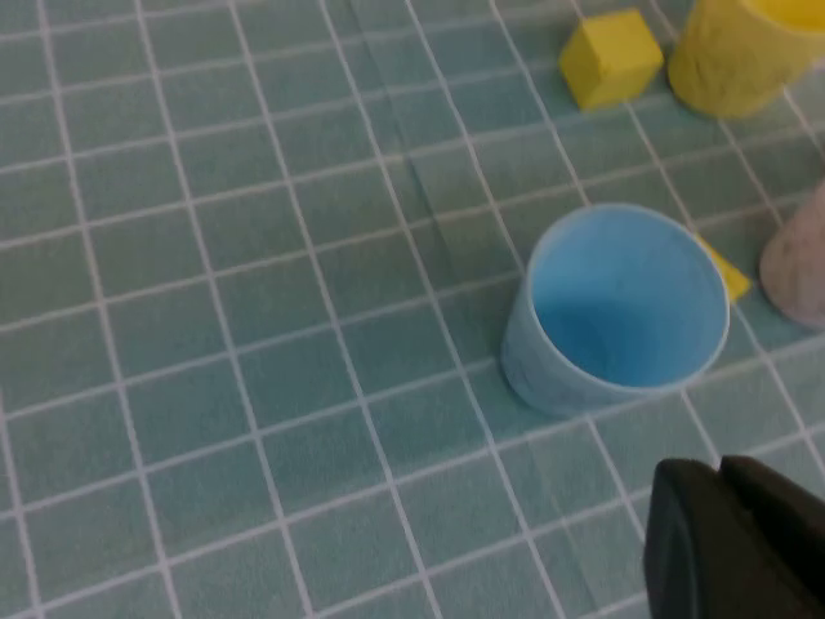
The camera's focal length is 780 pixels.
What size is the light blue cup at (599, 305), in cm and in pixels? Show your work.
Real span ≈ 8.4 cm
Endpoints: (506, 329), (720, 276)
Apparent span = √((720 - 506)² + (329 - 276)²) = 220 px
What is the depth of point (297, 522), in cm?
32.6
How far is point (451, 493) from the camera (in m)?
0.338
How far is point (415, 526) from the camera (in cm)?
33.1
